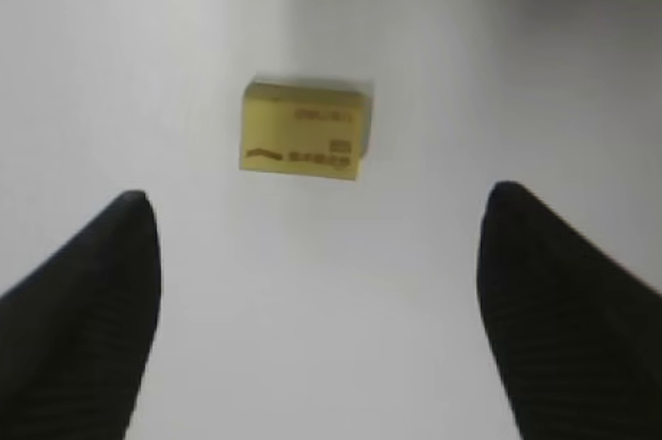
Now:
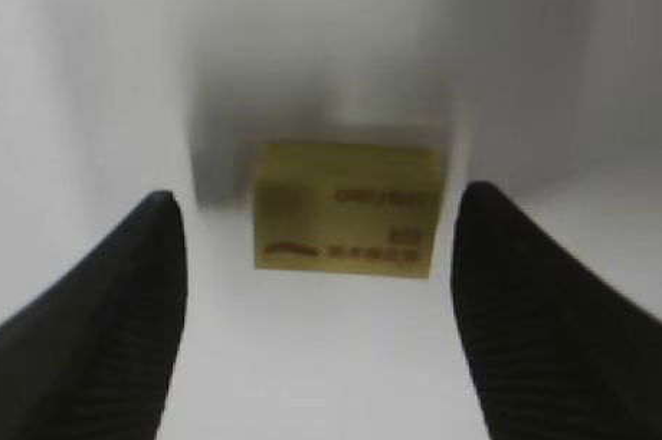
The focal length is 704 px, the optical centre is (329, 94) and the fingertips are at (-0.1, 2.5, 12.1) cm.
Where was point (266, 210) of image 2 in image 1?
[249, 124]
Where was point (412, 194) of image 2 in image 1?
[344, 113]
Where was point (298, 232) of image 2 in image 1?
[269, 141]
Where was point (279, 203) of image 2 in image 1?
[257, 119]
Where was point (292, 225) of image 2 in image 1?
[266, 135]
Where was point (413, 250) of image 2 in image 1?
[346, 157]
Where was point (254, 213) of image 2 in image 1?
[241, 127]
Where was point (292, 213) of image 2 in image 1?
[265, 127]
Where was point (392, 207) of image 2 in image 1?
[331, 123]
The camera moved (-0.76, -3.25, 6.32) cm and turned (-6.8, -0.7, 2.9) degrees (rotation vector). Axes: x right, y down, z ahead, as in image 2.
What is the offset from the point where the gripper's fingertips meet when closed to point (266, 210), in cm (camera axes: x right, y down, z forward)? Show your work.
Match in image 1: (249, 124)
Lens distortion: small
Without the rotation = (249, 124) rotated by (6.8, 0.7, -2.9) degrees = (257, 44)
Parallax in y = 44 − 210 = -166 px
Pixels from centre = 44 − 94 = -50 px
Depth = (focal length × move down − pixels from centre × move ahead) ÷ parallax = (704 × (-3.25) − (-50) × 6.32) ÷ (-166) = (-2288 − (-316)) ÷ (-166) = -1972 ÷ (-166) = 11.9 cm
Right of the camera = (x − centre x) × depth ÷ focal length = (266 − 329) × 11.9 ÷ 704 = -1.1 cm
Down from the camera = (y − centre y) × depth ÷ focal length = (210 − 94) × 11.9 ÷ 704 = 2.0 cm
Offset = (right, down, depth) − fingertips = (-1.1, 2.0, 11.9) − (-0.1, 2.5, 12.1) = (-1.0, -0.5, -0.2) cm
Would the fingertips close on that exact spot? yes
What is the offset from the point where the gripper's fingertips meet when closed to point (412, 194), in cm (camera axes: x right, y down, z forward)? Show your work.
Match in image 1: (344, 113)
Lens distortion: small
Without the rotation = (344, 113) rotated by (6.8, 0.7, -2.9) degrees = (352, 28)
Parallax in y = 28 − 194 = -166 px
Pixels from centre = 28 − 94 = -66 px
Depth = (focal length × move down − pixels from centre × move ahead) ÷ parallax = (704 × (-3.25) − (-66) × 6.32) ÷ (-166) = (-2288 − (-417.12)) ÷ (-166) = -1870.88 ÷ (-166) = 11.3 cm
Right of the camera = (x − centre x) × depth ÷ focal length = (412 − 329) × 11.3 ÷ 704 = 1.3 cm
Down from the camera = (y − centre y) × depth ÷ focal length = (194 − 94) × 11.3 ÷ 704 = 1.6 cm
Offset = (right, down, depth) − fingertips = (1.3, 1.6, 11.3) − (-0.1, 2.5, 12.1) = (1.4, -0.9, -0.8) cm
Would the fingertips close on that exact spot? maybe
